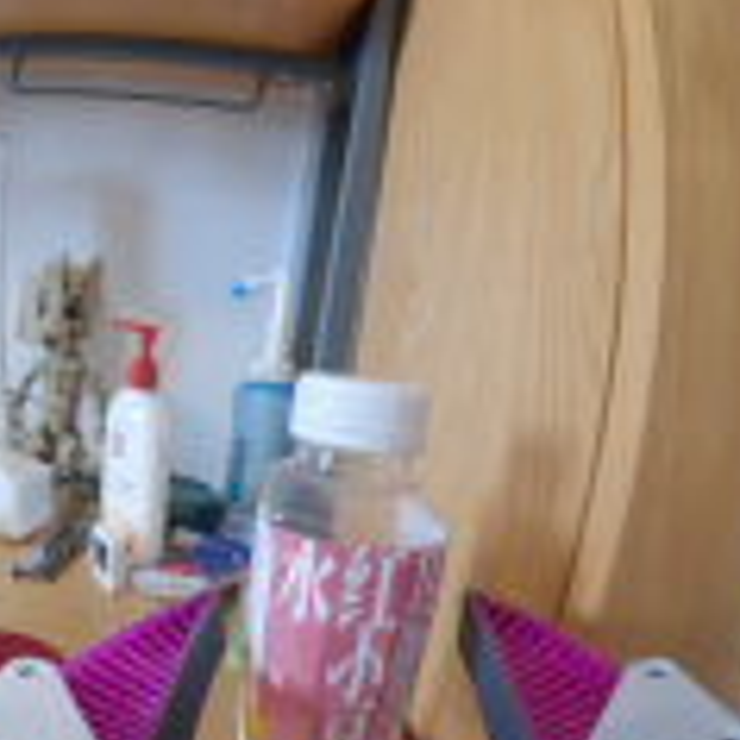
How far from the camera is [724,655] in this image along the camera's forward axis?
180 mm

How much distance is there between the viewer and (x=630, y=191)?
17.0 cm

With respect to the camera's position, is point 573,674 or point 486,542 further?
point 486,542

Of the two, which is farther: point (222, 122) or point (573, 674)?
point (222, 122)

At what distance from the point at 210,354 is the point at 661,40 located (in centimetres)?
57.2

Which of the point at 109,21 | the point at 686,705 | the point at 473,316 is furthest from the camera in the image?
the point at 109,21

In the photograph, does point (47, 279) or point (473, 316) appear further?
point (47, 279)

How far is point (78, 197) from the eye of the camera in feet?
1.879

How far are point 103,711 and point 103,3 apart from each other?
0.570 m

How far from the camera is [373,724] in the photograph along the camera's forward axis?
0.442 feet

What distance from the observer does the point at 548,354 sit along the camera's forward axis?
0.209 m

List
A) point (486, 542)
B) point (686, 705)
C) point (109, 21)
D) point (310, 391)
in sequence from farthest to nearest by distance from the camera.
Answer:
point (109, 21)
point (486, 542)
point (310, 391)
point (686, 705)

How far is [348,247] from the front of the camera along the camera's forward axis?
1.505 feet

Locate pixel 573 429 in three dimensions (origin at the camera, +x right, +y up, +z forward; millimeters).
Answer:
(74, -21, 188)

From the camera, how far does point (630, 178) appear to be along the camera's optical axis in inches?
6.68

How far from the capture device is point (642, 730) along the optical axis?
0.073 meters

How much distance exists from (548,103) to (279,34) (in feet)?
1.265

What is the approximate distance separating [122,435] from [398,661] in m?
0.325

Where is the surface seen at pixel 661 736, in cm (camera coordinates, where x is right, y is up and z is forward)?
(5.4, -6.5, 7.0)

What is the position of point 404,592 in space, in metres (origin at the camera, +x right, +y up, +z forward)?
(0.009, -0.057, 0.133)

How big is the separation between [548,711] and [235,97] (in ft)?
2.203

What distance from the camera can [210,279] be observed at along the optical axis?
625 millimetres

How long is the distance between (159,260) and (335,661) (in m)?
0.573
